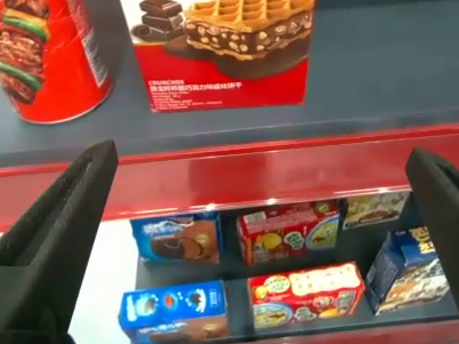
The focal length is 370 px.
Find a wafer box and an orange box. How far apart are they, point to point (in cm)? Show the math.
Wafer box: at (220, 20), depth ≈ 18.2 cm
Orange box: at (304, 295), depth ≈ 46.5 cm
Gap in the image plane ≈ 24.2 cm
Depth gap = 46.5 − 18.2 = 28.3 cm
Distance = √(gap in the image plane² + depth gap²) = √(24.2² + 28.3²) = 37.2 cm
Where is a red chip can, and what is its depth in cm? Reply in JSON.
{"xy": [17, 8], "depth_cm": 18.0}
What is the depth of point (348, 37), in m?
0.27
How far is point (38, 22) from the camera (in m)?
0.19
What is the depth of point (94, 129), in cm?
22.2
